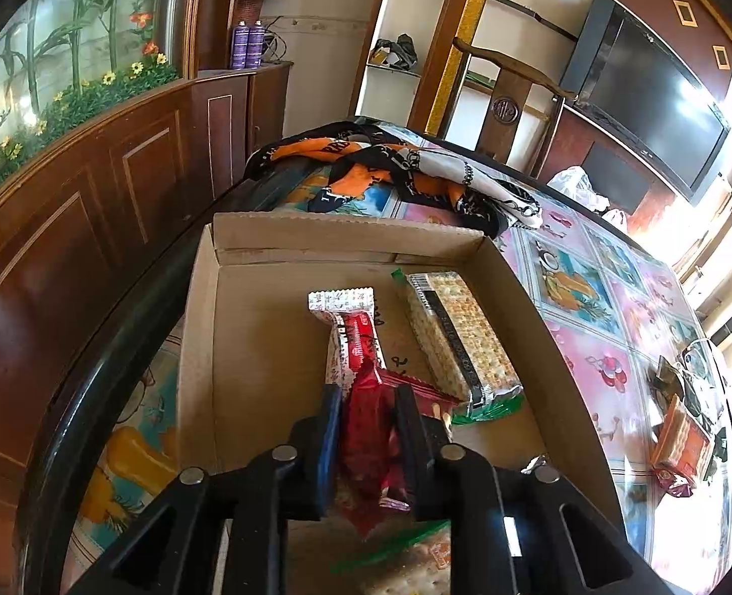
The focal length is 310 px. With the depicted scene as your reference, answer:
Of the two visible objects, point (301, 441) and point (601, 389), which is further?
point (601, 389)

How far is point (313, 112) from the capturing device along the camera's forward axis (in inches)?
53.42

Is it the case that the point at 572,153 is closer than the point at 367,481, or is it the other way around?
the point at 367,481

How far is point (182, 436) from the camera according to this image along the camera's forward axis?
0.095 m

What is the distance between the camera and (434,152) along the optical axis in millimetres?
315

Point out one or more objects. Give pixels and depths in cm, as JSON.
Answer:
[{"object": "red-and-white bar", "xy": [348, 326], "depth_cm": 15.7}, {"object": "long cracker sleeve", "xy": [459, 341], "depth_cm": 17.0}, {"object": "red packet", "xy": [371, 436], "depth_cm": 10.1}]

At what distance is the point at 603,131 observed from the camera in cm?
98.4

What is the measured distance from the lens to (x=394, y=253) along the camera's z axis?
0.219m

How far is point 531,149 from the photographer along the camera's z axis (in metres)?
1.276

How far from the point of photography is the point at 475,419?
15.0cm

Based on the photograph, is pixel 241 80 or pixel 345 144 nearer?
pixel 345 144

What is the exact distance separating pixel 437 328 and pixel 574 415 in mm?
106

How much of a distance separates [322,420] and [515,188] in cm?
38.2

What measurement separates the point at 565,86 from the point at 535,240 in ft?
3.969

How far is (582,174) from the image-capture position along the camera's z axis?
1192 mm

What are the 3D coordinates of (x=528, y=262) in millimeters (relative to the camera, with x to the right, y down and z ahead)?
(175, -39, 300)

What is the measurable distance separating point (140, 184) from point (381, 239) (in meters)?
0.979

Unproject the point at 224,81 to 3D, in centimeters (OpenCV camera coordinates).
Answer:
(-52.8, -81.5, 86.1)
